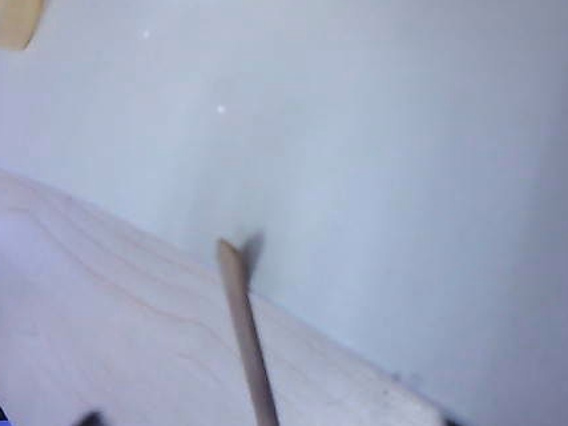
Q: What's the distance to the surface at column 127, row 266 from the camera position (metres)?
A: Roughly 0.275 metres.
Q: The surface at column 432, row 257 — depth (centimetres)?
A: About 7.4 centimetres.
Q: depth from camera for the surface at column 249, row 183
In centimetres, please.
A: About 10.8 centimetres from the camera.
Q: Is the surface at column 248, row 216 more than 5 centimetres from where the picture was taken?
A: yes
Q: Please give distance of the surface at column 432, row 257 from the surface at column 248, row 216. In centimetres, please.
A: Approximately 4.2 centimetres.
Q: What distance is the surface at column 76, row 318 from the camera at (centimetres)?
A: Depth: 30.8 centimetres.
